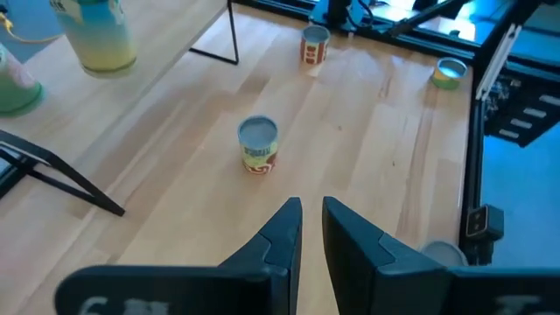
**With respect to the yellow-green can @ [257, 131], does the pink-labelled can @ [316, 35] appear down or up in the frame?
(A) up (B) down**
(A) up

**Considering the gripper fingers open to 2 cm, is the yellow-green can @ [257, 131] too wide to fit between them?
(A) Yes (B) No**
(A) Yes

**With the gripper camera view in mind, would the pink-labelled can @ [316, 35] be narrower than 10 cm?
(A) No (B) Yes**
(B) Yes

